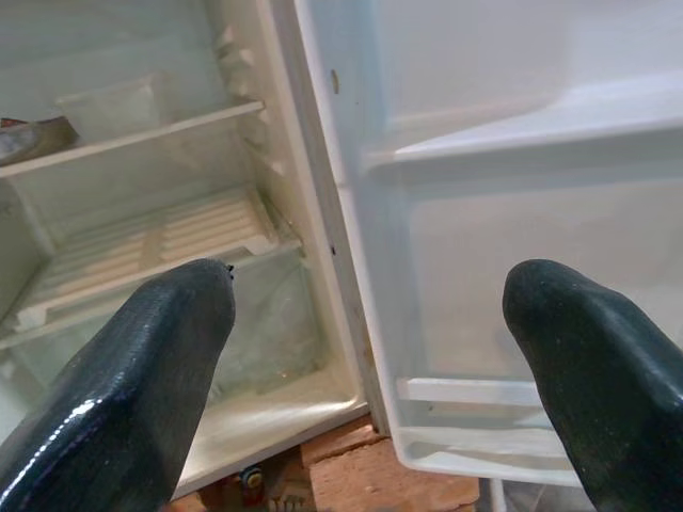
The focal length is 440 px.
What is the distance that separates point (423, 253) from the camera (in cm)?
36.6

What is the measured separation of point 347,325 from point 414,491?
0.225 meters

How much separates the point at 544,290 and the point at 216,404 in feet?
2.110

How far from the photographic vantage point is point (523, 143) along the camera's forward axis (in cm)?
28.7

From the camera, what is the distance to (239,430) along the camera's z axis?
1.993ft

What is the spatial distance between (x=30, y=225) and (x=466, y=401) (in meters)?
0.683

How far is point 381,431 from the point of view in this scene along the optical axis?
59.8 cm

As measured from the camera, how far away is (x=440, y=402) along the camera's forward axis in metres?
0.414

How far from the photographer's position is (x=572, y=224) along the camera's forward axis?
35.3 cm

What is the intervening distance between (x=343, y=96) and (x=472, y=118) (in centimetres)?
10.6

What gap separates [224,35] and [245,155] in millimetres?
236

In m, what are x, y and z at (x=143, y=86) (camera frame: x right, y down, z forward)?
(-0.205, -0.173, 0.442)

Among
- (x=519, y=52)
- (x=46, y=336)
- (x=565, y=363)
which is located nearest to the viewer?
(x=565, y=363)

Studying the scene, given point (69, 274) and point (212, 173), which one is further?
point (212, 173)

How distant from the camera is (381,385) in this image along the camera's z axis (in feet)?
1.372

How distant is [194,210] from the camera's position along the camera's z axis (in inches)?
27.14

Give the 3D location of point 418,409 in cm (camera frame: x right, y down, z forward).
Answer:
(7.3, 14.9, 42.3)

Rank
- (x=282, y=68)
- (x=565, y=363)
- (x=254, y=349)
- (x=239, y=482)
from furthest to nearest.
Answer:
(x=239, y=482)
(x=254, y=349)
(x=282, y=68)
(x=565, y=363)

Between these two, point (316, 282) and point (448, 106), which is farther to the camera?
point (316, 282)

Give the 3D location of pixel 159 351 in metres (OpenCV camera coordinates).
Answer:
(-0.027, 0.014, 0.064)

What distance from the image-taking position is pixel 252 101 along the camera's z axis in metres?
0.540

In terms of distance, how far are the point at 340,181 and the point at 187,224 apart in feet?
1.299

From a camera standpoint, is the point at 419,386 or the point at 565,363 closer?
the point at 565,363
